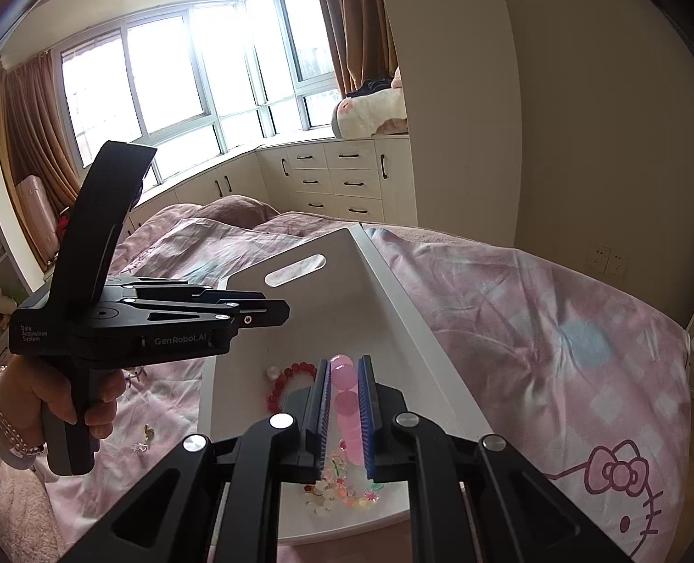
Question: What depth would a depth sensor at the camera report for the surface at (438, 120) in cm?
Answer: I'd estimate 74.6 cm.

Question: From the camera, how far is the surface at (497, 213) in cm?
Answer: That's 80.5 cm.

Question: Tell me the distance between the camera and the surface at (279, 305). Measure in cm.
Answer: I'd say 18.9 cm.

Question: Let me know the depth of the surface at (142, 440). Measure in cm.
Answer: Roughly 24.8 cm from the viewpoint.

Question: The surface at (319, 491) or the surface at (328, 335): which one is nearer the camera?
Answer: The surface at (319, 491) is nearer.

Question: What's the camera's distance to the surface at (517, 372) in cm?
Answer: It's 23.6 cm away.

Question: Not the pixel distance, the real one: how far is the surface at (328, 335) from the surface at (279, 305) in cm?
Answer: 16.1 cm or so.

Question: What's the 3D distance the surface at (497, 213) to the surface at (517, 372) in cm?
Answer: 72.3 cm

